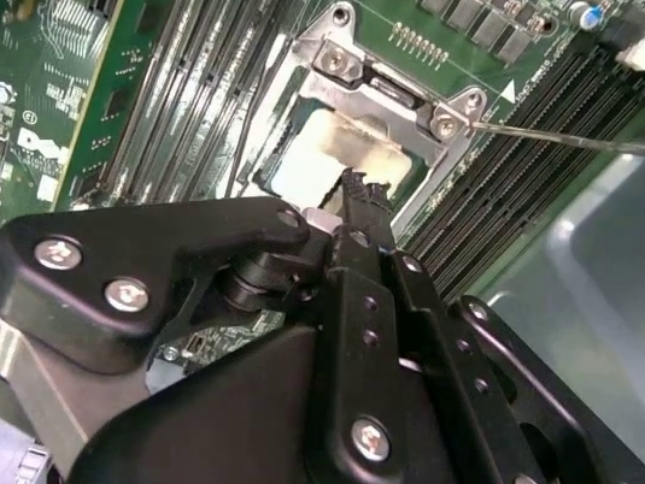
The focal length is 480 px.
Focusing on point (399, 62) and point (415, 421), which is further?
point (399, 62)

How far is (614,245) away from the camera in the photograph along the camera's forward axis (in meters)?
0.17

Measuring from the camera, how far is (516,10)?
15.3 cm

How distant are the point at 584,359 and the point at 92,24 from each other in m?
0.20

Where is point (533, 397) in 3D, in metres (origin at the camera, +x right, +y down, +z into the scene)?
(0.044, 0.033, 0.100)

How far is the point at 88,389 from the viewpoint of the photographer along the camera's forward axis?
6.5cm

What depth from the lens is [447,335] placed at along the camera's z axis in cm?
9.6

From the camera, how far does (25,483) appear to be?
0.23 m

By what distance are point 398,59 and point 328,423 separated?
134mm

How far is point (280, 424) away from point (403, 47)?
13.5cm

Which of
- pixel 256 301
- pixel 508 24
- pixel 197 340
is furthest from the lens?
pixel 197 340

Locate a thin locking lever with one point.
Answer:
(567, 140)

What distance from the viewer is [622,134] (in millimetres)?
177

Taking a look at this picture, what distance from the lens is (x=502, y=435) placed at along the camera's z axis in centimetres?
7.5

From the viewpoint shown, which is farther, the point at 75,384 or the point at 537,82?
the point at 537,82

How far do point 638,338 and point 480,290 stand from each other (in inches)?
2.98

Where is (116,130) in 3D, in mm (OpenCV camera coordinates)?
(-72, -39, 166)

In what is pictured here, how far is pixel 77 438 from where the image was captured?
6.0 centimetres
